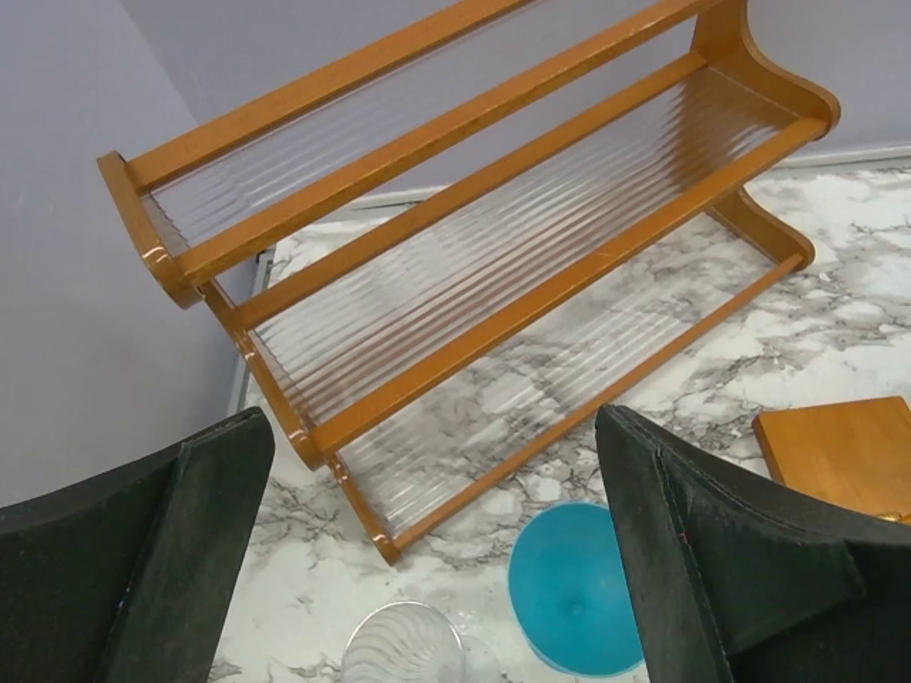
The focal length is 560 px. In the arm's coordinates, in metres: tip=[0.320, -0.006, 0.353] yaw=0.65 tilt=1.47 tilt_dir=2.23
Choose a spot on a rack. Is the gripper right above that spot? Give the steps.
Rack: pixel (377, 335)
Where the gripper would land: (500, 617)
Gap right in the picture ≈ -0.115 m
Gap up in the picture ≈ 0.271 m
Picture right, in the arm's axes = (cos(yaw), sin(yaw)) = (cos(0.65), sin(0.65)) = (0.796, 0.605)
Picture up, in the arm's axes = (-sin(yaw), cos(yaw)) = (-0.605, 0.796)
Move = gap right × picture right + gap up × picture up = -0.115 × (0.796, 0.605) + 0.271 × (-0.605, 0.796) = (-0.255, 0.146) m
New position = tip + move = (0.320, -0.006) + (-0.255, 0.146) = (0.065, 0.140) m
Length of the move = √((-0.255)² + 0.146²) = 0.294 m
Lined up (within 0.02 m)? 0.294 ≥ 0.02, so no
